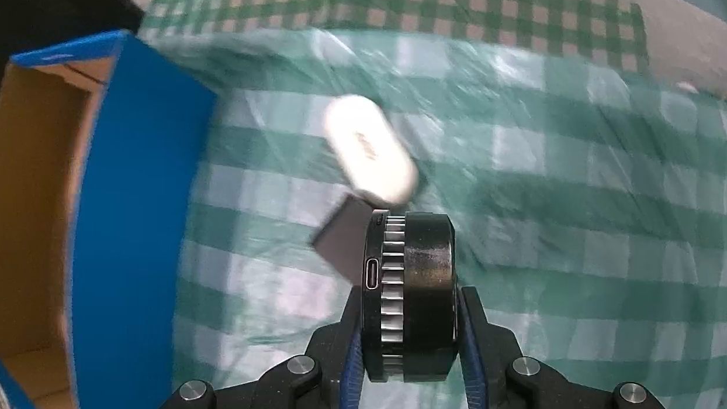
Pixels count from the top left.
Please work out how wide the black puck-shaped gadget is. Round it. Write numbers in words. three centimetres
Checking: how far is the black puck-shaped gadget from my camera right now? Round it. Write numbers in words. ten centimetres
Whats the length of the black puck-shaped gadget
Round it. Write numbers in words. five centimetres
